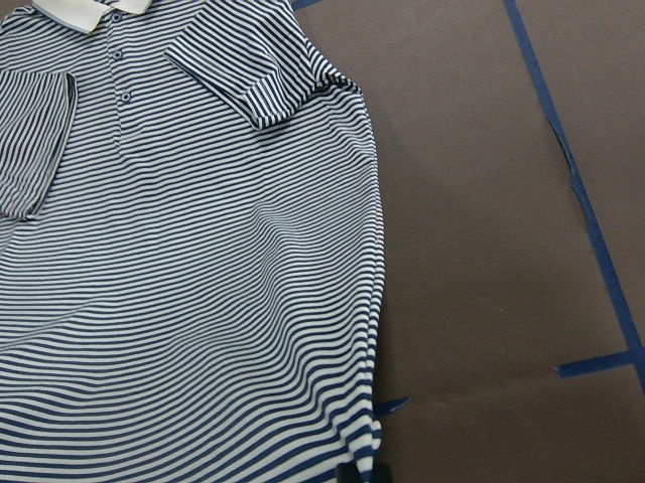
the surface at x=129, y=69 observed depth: 485 millimeters
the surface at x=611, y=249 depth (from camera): 365 millimeters
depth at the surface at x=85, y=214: 458 millimeters
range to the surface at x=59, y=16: 526 millimeters
